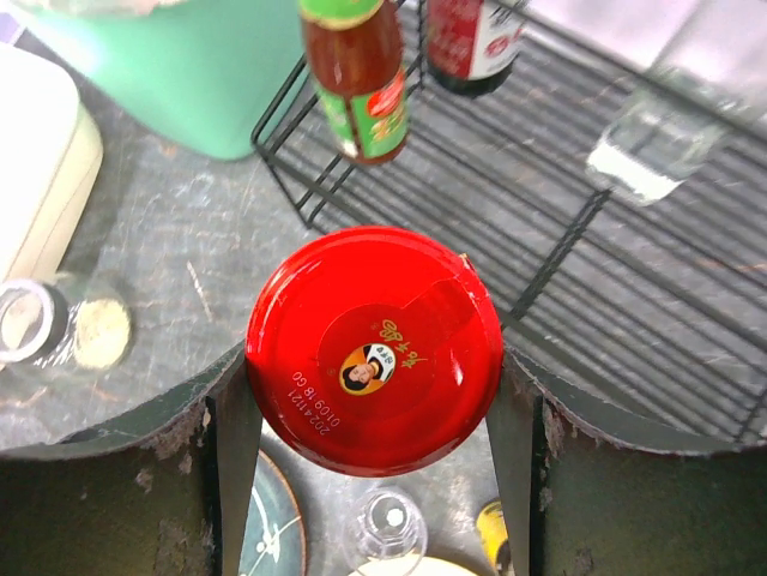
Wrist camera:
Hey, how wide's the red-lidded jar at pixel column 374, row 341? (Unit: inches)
I'd say 2.5 inches.
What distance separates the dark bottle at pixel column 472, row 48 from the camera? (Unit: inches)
Estimated at 11.3 inches.
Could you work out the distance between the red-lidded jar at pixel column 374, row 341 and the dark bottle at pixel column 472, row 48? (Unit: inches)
The distance is about 9.5 inches.
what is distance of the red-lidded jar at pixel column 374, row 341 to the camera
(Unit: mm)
The red-lidded jar at pixel column 374, row 341 sits about 116 millimetres away.
